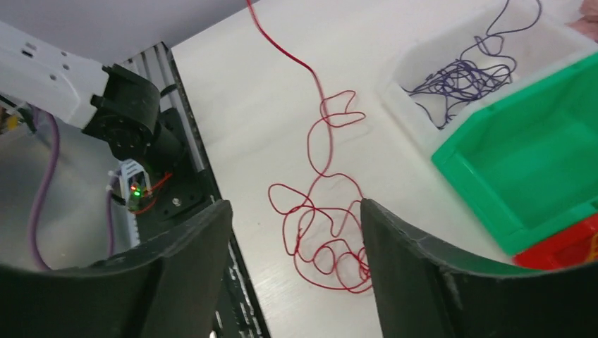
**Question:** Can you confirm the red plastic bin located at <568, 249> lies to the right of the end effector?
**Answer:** yes

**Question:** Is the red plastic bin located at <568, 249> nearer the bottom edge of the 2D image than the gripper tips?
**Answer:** yes

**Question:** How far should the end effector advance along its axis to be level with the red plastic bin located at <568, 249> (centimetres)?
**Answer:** 2.5 cm

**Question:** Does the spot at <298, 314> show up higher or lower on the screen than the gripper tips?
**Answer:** lower

